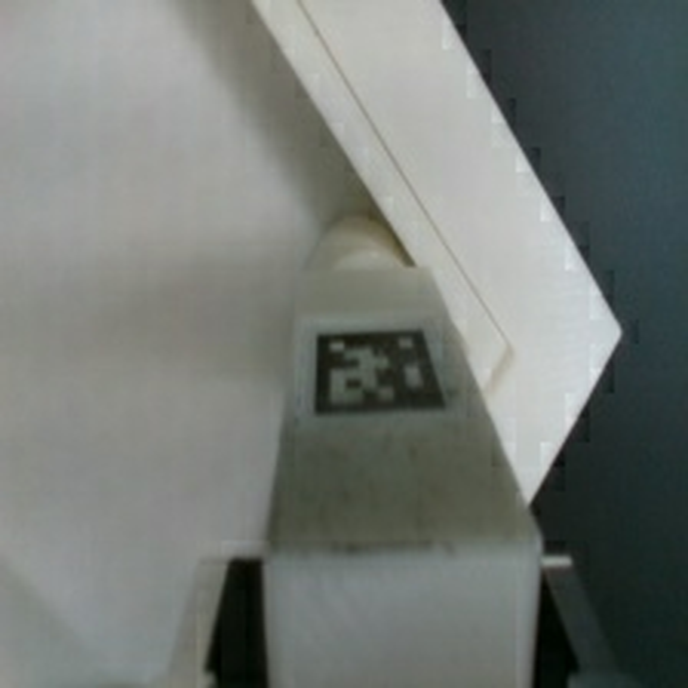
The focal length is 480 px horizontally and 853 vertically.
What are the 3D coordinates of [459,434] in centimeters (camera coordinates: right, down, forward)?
(1.6, 0.8, 7.0)

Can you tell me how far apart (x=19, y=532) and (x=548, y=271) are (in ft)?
0.506

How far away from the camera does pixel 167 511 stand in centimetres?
14.7

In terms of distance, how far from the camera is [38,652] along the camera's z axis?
0.153m

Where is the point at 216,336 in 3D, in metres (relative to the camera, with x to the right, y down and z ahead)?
(-0.038, 0.000, 0.138)

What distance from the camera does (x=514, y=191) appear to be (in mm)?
110

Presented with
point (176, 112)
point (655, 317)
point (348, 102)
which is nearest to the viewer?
point (348, 102)

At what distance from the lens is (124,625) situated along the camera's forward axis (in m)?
0.152

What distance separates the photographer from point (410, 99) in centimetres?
10.5

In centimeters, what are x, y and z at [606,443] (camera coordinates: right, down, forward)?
(8.2, 1.9, 15.5)

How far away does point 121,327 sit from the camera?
136mm

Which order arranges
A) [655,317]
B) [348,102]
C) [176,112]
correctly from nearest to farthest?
[348,102], [176,112], [655,317]

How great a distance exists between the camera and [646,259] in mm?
145

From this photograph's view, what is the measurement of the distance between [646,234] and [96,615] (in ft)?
0.588

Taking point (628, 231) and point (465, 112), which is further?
point (628, 231)

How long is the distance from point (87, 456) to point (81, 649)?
0.038 metres

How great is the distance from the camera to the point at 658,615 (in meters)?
0.168

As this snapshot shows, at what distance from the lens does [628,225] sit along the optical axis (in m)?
0.143

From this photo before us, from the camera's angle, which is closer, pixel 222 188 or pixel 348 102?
pixel 348 102

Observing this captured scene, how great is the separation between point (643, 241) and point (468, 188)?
0.070 m

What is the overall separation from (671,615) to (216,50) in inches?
7.06
